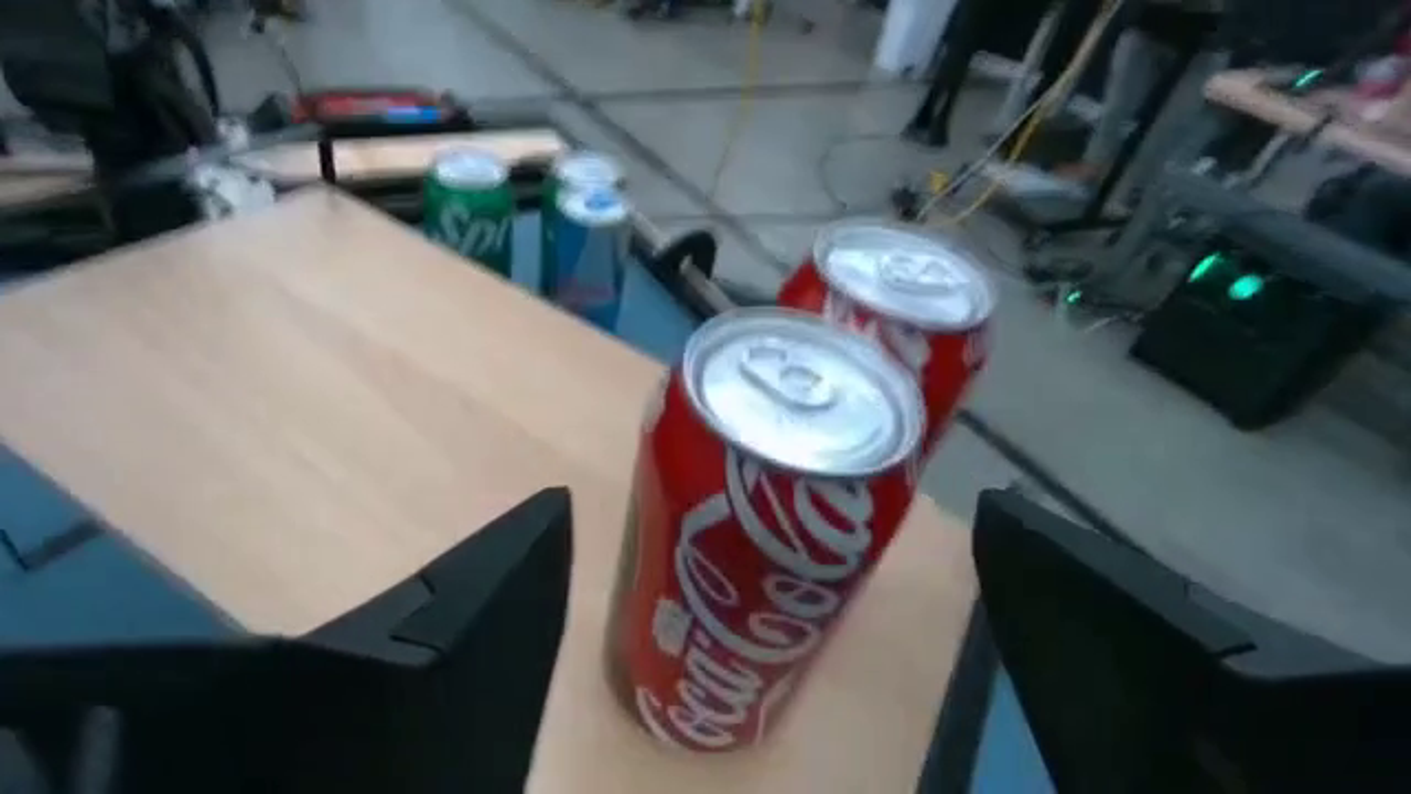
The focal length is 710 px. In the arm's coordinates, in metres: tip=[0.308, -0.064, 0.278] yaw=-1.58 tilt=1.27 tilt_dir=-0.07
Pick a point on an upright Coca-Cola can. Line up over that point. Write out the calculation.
Upright Coca-Cola can: at (757, 530)
Spot straight below the gripper: below the picture
Gap right in the picture ≈ 0.003 m
Gap up in the picture ≈ 0.021 m
Picture right, in the arm's axes = (cos(yaw), sin(yaw)) = (cos(-1.58), sin(-1.58)) = (-0.009, -1.000)
Picture up, in the arm's axes = (-sin(yaw), cos(yaw)) = (1.000, -0.009)
Move = gap right * picture right + gap up * picture up = 0.003 * (-0.009, -1.000) + 0.021 * (1.000, -0.009) = (0.021, -0.003) m
New position = tip + move = (0.308, -0.064) + (0.021, -0.003) = (0.329, -0.067) m
Length of the move = sqrt(0.021^2 + (-0.003)^2) = 0.021 m
Lined up already (within 0.02 m)? 0.021 >= 0.02, so no
